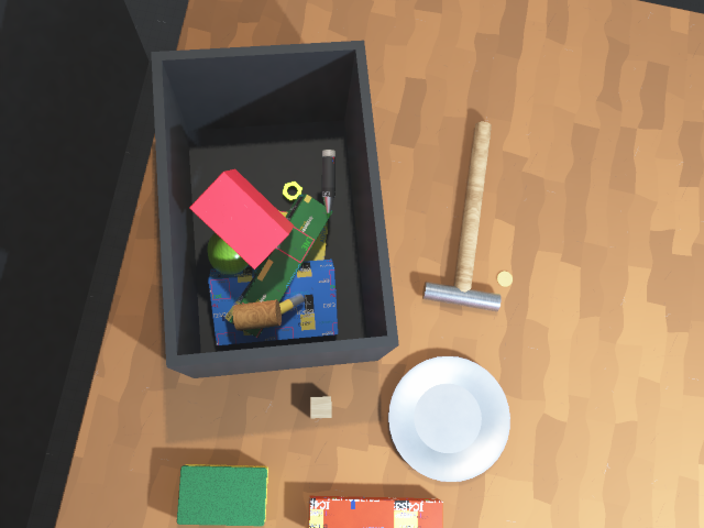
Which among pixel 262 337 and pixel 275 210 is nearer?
pixel 275 210

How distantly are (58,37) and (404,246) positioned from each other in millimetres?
690

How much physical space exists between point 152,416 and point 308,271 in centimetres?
29.7

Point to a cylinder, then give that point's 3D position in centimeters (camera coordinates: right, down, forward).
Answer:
[256, 315], at (-11.9, 6.4, 90.7)

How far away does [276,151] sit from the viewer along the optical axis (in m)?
1.09

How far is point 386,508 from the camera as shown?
961mm

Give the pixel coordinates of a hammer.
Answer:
(469, 237)

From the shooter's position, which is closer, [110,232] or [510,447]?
[510,447]

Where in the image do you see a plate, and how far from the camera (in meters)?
(449, 419), 1.024 meters

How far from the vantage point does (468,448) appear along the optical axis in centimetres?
101.7

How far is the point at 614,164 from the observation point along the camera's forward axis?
112.9 centimetres

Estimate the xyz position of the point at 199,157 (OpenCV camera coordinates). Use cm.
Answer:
(-22.7, -15.8, 107.8)

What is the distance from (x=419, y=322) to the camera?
1.05m

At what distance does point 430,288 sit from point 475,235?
10.6 cm

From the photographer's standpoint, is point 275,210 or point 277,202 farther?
point 277,202

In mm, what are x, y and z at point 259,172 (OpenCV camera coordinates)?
(-139, -137, 1080)

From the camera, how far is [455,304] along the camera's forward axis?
104.7 centimetres

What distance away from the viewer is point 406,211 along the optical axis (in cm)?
108.8

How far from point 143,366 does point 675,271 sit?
2.620ft

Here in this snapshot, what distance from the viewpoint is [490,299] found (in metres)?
1.04

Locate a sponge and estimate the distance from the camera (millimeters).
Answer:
[222, 495], 947 millimeters
